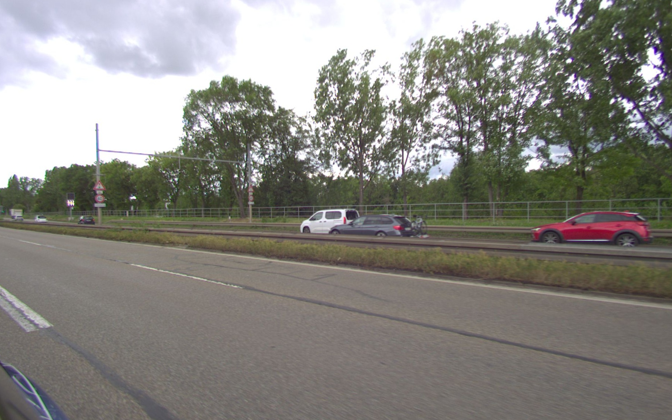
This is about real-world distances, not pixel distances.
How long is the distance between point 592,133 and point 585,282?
17.0m

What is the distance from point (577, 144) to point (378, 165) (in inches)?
697

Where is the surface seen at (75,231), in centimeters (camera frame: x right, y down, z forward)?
(-1984, 163, 2770)

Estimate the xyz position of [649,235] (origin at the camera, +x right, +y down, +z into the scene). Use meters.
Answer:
(11.68, 0.93, 14.00)

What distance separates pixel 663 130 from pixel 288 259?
61.7 ft

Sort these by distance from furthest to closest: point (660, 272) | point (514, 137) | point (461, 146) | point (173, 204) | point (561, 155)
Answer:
point (173, 204), point (461, 146), point (514, 137), point (561, 155), point (660, 272)

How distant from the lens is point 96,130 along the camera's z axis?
2742 cm

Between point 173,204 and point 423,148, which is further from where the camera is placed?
point 173,204

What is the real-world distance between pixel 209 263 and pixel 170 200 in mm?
57110

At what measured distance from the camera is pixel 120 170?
7706cm

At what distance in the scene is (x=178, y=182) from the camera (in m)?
62.0

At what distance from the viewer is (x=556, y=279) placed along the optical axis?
23.9 feet

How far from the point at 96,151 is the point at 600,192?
3737 centimetres

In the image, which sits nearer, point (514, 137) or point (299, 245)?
point (299, 245)

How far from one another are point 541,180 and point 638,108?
1021cm

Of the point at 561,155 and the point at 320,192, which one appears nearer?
the point at 561,155

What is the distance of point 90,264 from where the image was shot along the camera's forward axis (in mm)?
10713

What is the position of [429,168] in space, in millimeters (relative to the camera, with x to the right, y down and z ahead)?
(9028, -3867, 36015)

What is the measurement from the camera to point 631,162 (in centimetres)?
2329

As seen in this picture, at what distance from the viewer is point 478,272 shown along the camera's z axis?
8319mm

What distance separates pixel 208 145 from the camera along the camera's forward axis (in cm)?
4225

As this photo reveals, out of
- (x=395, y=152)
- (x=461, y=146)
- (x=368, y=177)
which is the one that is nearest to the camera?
(x=461, y=146)

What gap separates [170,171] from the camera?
59998 mm
